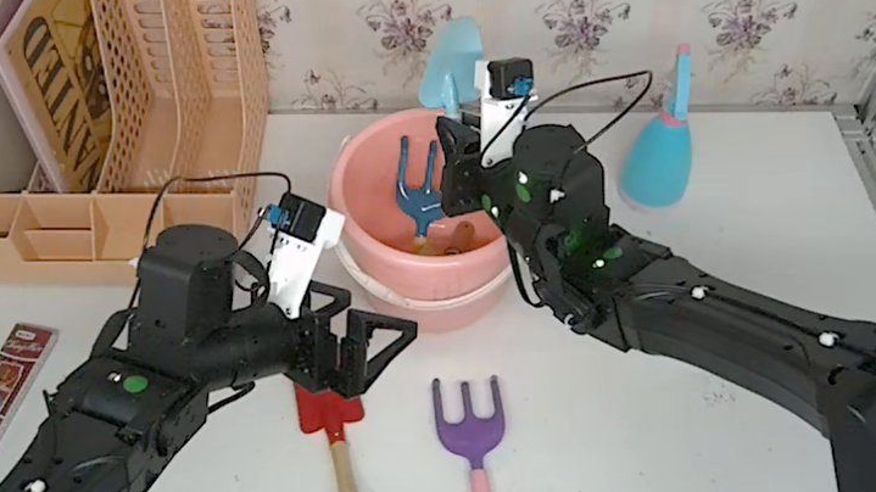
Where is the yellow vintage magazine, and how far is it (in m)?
(56, 62), 0.970 m
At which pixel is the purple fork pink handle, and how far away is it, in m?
(470, 436), 0.915 m
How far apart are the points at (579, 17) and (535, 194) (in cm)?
57.2
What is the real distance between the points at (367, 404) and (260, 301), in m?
0.267
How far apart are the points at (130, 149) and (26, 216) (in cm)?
16.7
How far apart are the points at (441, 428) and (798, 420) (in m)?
0.442
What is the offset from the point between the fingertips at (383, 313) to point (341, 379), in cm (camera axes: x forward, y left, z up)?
-8.6, 2.8, -3.9
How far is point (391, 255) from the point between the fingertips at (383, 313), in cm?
9.9
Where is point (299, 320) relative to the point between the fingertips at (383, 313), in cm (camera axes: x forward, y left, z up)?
-8.4, 6.1, 0.6
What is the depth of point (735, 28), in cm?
119.0
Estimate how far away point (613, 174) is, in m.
1.152
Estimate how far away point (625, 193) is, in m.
1.131
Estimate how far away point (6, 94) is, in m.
0.906
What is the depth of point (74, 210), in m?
1.026
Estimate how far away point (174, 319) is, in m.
0.598
